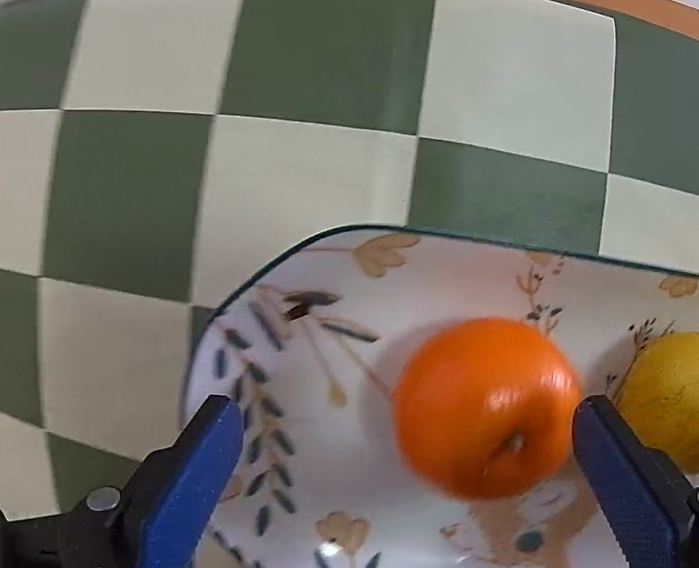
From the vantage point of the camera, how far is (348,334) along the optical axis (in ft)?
0.560

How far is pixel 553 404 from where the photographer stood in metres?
0.125

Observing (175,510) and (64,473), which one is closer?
(175,510)

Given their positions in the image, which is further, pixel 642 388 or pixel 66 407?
pixel 66 407

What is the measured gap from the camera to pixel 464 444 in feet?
0.410

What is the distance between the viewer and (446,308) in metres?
0.167

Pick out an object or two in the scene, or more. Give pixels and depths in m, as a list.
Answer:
- floral plate [324,503]: 0.179 m
- yellow citrus fruit [690,400]: 0.120 m

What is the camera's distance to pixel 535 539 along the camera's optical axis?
0.582 feet

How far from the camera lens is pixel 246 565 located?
0.161 meters

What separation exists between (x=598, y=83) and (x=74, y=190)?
0.227m

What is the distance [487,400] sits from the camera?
0.123 metres

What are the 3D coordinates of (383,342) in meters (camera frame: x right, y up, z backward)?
(0.012, -0.021, -0.172)

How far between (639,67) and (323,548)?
24.5 cm

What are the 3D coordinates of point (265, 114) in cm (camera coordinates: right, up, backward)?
(-3.3, 6.5, -17.3)

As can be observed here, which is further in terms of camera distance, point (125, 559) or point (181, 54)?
point (181, 54)

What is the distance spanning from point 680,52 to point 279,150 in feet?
0.607

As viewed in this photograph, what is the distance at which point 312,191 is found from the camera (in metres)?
0.176

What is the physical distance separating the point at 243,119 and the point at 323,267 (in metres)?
0.069
